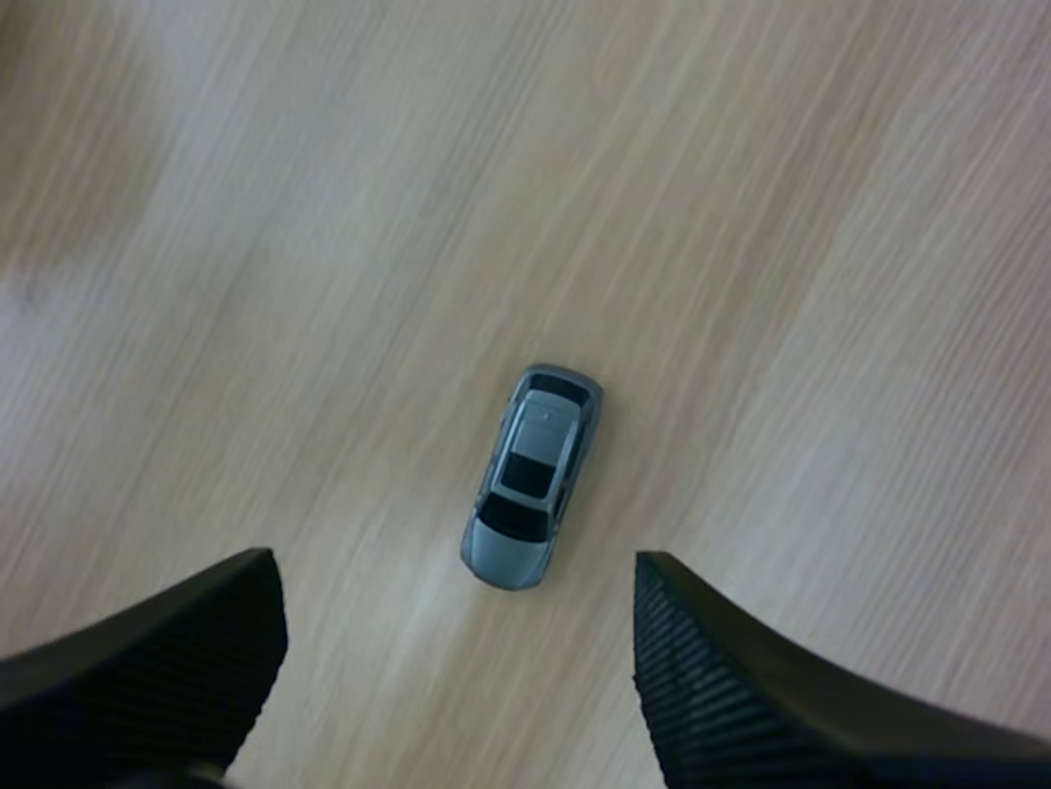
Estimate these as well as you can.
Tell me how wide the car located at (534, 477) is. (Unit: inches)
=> 1.0 in
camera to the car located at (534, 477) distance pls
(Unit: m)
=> 0.181 m
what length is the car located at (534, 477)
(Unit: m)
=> 0.067 m
